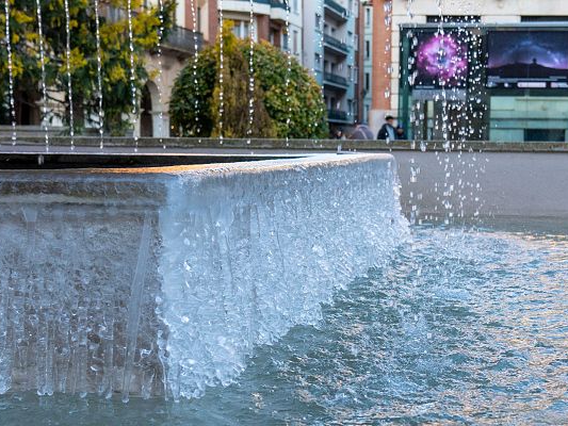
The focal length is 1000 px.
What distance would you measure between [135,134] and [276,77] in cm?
651

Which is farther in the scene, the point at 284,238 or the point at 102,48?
the point at 102,48

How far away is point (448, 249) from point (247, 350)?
435 centimetres

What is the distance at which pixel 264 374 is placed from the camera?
3.55 m

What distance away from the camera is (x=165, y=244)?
3094mm

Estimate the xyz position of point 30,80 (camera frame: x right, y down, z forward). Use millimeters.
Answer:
(-4805, -2514, 18801)

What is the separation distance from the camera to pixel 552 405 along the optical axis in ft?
10.5

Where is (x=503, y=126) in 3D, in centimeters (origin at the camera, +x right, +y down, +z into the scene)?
(365, -144, 1667)

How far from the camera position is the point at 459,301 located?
522 cm

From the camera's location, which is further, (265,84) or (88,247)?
(265,84)

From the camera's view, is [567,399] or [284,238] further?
[284,238]

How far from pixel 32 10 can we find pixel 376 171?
36.6 feet

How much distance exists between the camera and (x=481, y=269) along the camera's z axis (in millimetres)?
6610

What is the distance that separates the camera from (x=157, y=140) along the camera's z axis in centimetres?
1256

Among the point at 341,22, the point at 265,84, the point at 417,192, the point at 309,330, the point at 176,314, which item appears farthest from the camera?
the point at 341,22

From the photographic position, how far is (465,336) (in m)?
4.29

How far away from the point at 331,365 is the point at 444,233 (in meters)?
5.90

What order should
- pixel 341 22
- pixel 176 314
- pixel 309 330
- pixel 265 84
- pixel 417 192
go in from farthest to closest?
pixel 341 22, pixel 265 84, pixel 417 192, pixel 309 330, pixel 176 314

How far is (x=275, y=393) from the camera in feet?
10.8

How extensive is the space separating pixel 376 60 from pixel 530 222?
19.5 m

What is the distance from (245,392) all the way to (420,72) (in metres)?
13.2

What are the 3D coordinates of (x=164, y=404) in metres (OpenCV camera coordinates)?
(-0.37, 0.60, 3.12)

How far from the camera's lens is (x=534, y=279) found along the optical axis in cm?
611
